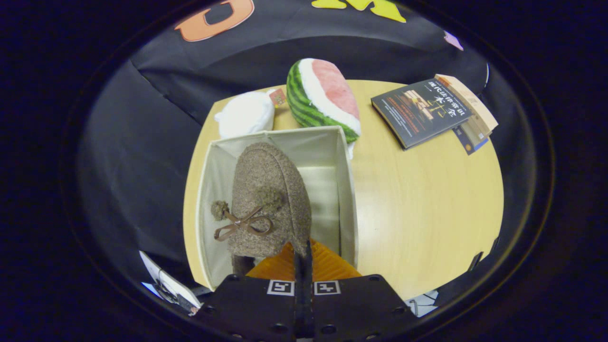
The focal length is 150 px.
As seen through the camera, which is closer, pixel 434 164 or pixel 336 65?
pixel 434 164

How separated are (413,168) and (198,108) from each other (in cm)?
93.6

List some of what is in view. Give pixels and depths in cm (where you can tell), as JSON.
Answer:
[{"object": "white plush toy", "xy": [244, 114], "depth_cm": 29.7}, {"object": "plush watermelon slice", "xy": [323, 97], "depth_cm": 24.9}, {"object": "round light wooden table", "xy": [427, 204], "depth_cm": 26.7}, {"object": "open storage box", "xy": [349, 190]}, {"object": "shoe", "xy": [266, 200]}]

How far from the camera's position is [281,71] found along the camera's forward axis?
17.85 inches

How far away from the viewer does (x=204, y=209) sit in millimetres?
169

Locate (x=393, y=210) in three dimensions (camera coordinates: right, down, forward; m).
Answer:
(0.181, 0.090, 0.281)

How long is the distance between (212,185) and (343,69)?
610 mm

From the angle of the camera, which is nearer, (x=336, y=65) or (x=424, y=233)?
(x=424, y=233)

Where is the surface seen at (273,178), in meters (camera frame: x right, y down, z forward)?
(-0.032, 0.005, 0.137)

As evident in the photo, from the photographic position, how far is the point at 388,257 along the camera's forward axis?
24.5 cm

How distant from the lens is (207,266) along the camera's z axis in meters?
0.139

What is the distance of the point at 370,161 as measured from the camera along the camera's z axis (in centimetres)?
32.7

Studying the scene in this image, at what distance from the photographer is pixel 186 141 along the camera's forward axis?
61.1 cm

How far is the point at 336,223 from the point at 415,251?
21.4 centimetres

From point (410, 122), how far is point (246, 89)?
0.632 meters

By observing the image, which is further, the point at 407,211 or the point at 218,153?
the point at 407,211

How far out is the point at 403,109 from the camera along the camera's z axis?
0.296 m

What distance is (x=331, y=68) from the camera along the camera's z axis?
290mm
